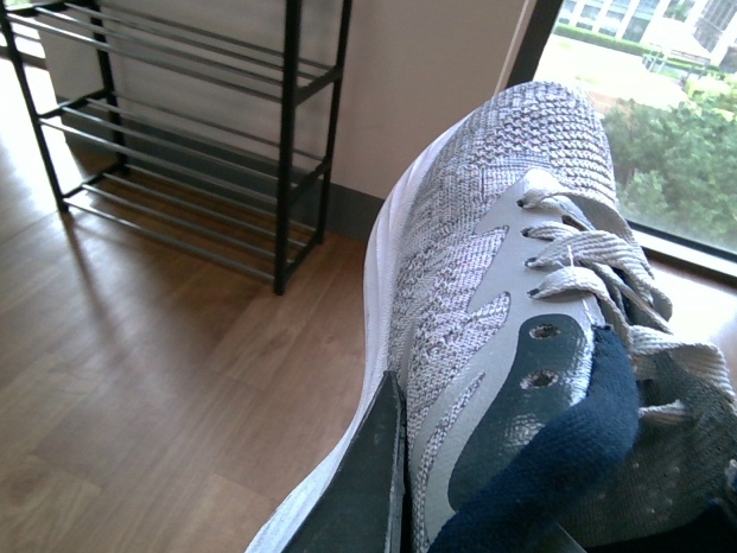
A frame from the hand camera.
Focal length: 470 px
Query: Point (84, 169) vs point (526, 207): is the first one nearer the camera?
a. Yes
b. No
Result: b. No
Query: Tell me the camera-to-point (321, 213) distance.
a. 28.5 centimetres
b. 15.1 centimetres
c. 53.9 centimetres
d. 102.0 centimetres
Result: d. 102.0 centimetres
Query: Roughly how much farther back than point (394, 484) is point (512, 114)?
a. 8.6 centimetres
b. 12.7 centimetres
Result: a. 8.6 centimetres
